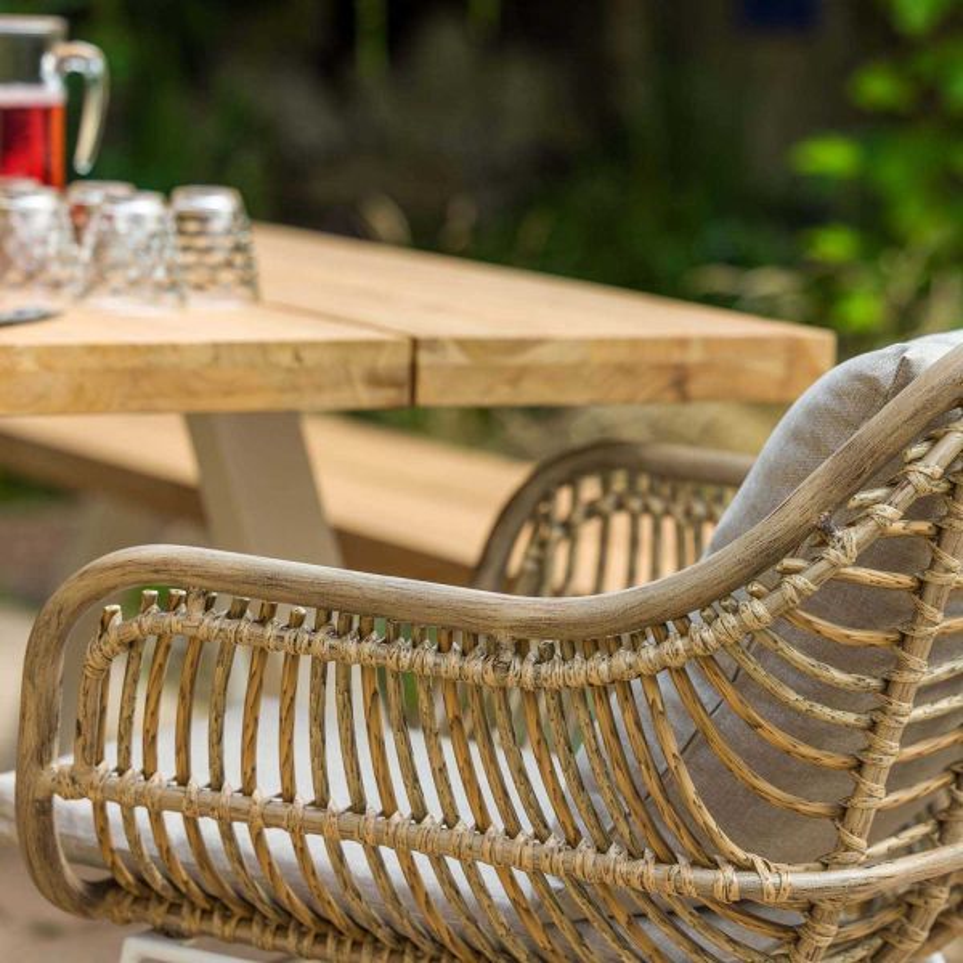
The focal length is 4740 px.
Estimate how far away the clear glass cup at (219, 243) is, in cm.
347.1
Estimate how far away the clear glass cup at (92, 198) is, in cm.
351.9
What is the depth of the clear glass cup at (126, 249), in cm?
342.3
